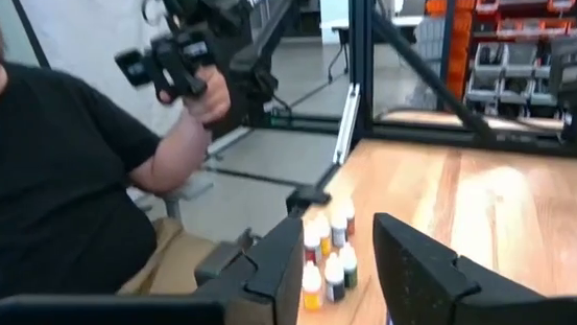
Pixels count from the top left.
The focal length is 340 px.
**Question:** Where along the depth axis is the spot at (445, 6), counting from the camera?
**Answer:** 217.7 cm

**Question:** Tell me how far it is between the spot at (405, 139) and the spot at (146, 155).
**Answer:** 59.0 cm

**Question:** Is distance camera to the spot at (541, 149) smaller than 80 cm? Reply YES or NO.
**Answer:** YES

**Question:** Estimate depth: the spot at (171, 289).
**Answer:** 63.6 cm

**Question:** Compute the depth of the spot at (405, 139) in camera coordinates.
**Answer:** 62.2 cm

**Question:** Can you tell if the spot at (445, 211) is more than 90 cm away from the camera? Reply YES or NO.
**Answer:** NO

